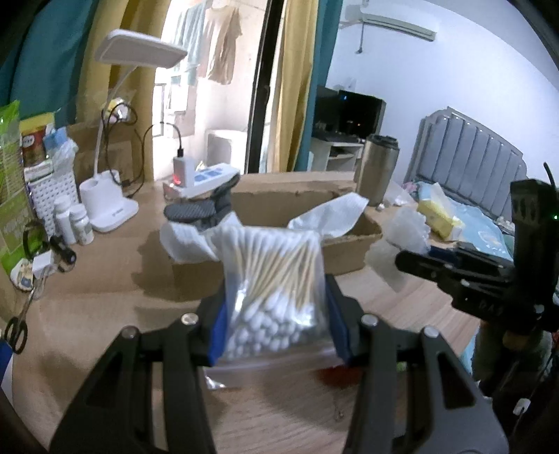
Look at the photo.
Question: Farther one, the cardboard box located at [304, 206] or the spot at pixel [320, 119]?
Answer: The spot at pixel [320, 119]

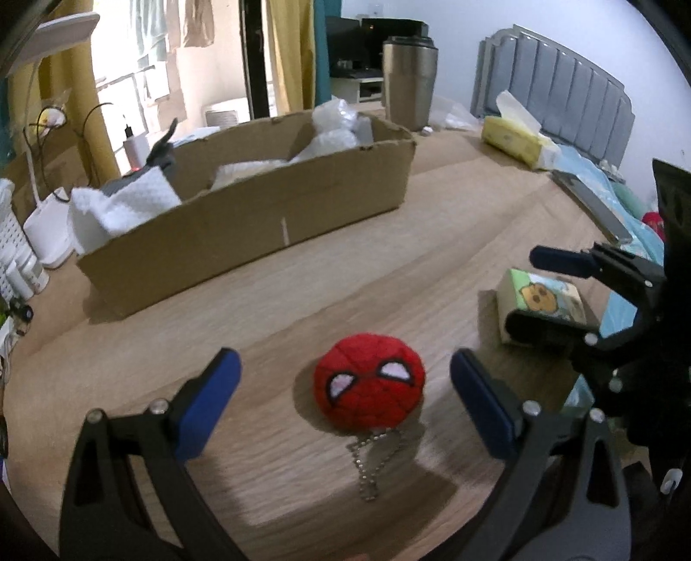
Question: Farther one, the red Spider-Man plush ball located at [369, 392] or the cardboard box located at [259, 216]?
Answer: The cardboard box

